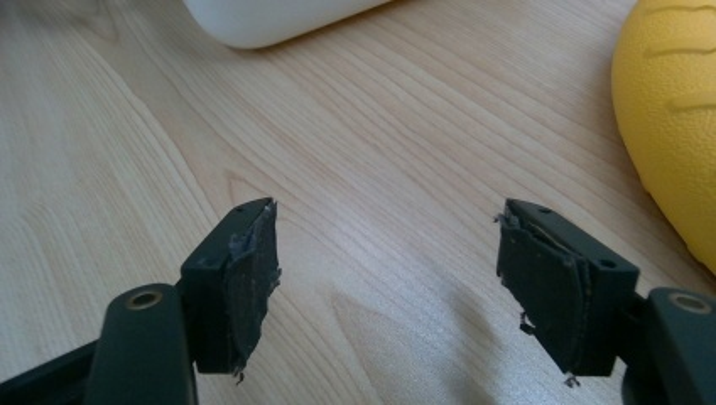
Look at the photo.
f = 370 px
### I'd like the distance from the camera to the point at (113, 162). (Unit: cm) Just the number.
16.6

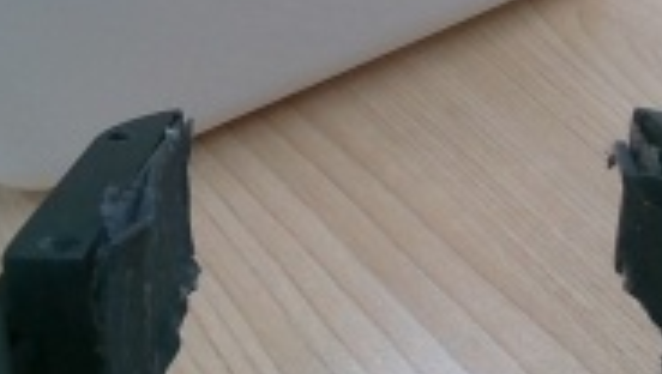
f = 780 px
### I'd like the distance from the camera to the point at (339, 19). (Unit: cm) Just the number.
23.0

